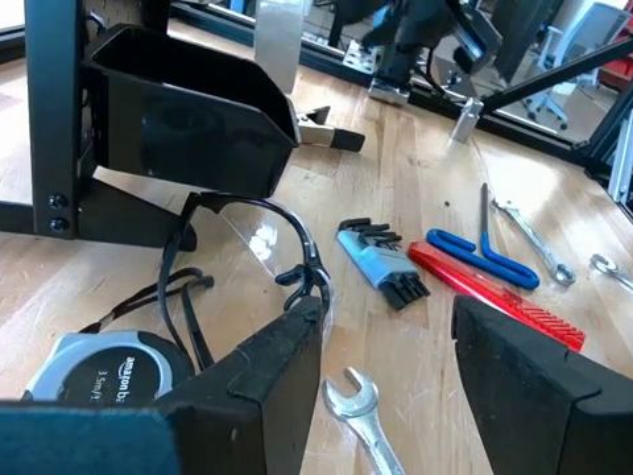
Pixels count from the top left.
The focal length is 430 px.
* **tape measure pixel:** (x=108, y=367)
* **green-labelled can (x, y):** Not in the image
